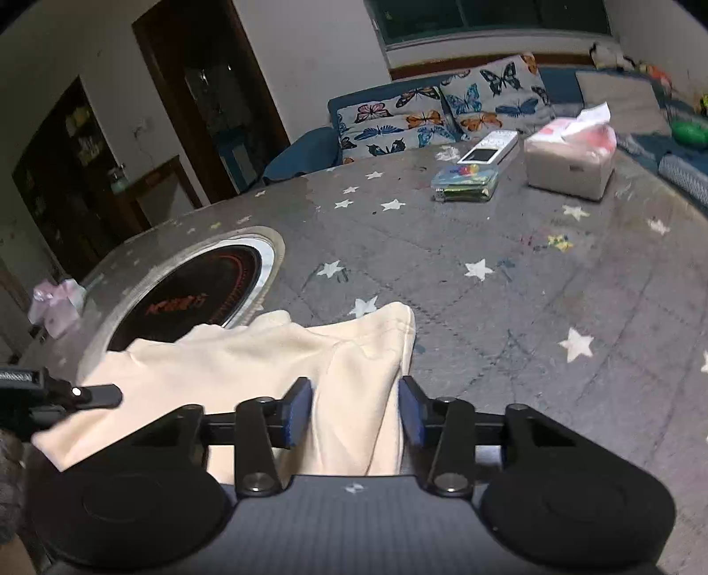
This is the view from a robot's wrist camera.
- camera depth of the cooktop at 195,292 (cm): 35.9
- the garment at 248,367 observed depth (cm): 18.6
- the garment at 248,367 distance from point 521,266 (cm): 19.9
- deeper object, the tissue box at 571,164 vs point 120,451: tissue box at 571,164
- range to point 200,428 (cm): 7.3
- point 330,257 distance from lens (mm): 307
